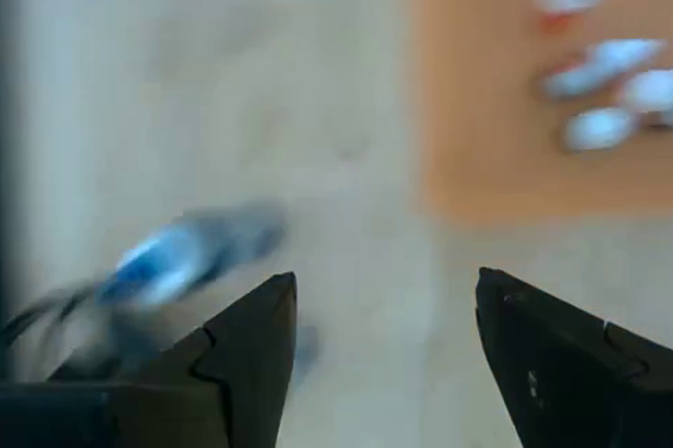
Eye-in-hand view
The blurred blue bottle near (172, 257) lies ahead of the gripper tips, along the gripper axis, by 3.1 inches.
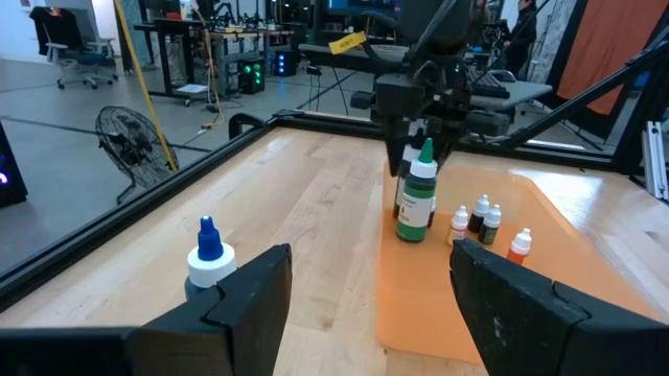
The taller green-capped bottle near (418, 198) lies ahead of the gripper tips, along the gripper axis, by 9.8 inches.
